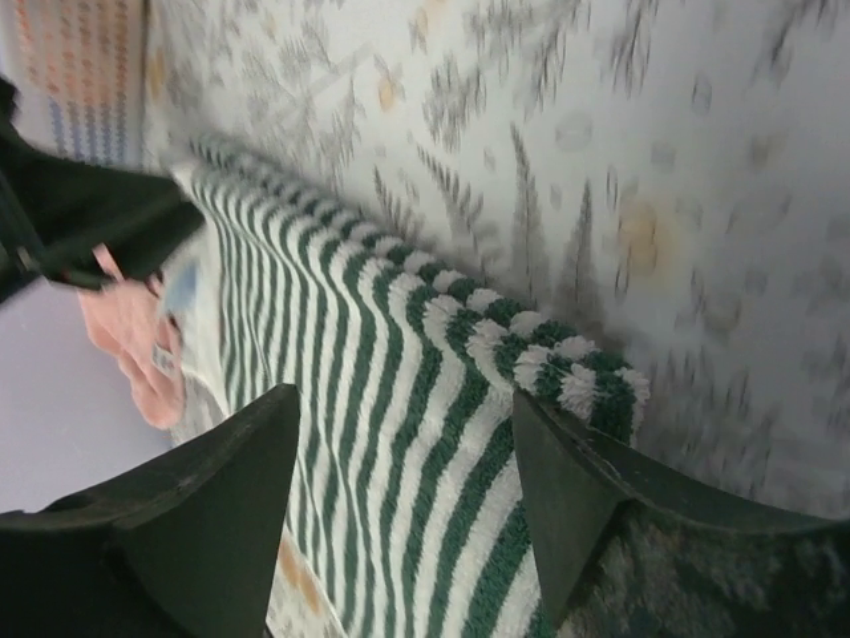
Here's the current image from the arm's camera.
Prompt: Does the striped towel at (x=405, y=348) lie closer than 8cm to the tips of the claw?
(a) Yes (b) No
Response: (a) Yes

